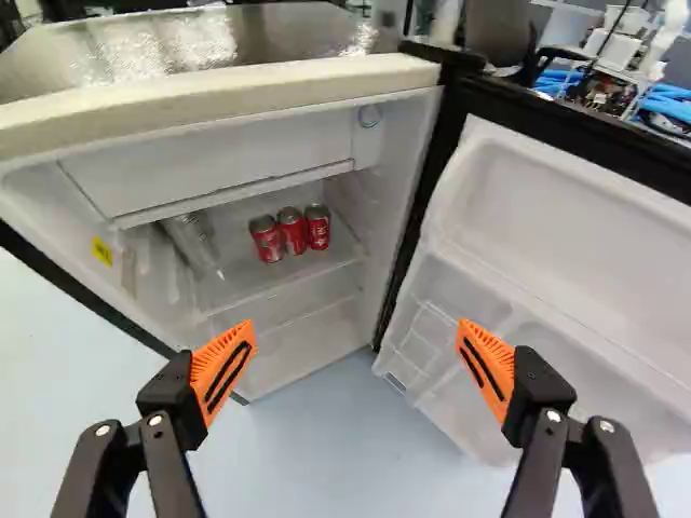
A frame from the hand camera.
Operator: Ranking the surface at (553, 16) and the fridge at pixel (233, 99) by distance from the camera, which comes out farther?
Robot: the surface at (553, 16)
Operator: Ranking the surface at (278, 241) and the surface at (184, 489) by distance from the camera, which comes out farther?
Robot: the surface at (278, 241)
Operator: Ranking the surface at (299, 491) and the surface at (270, 341) by distance from the camera, which comes out farther?
Robot: the surface at (270, 341)
Operator: Ranking the surface at (419, 312) and the surface at (368, 275) by distance from the camera, which comes out farther?
Robot: the surface at (368, 275)
Operator: What's the straight distance from the fridge at pixel (233, 99) over to the surface at (278, 241)?
Robot: 37.3 cm
Operator: Now find how far the surface at (184, 489) is from the surface at (270, 341).
Robot: 81.4 cm
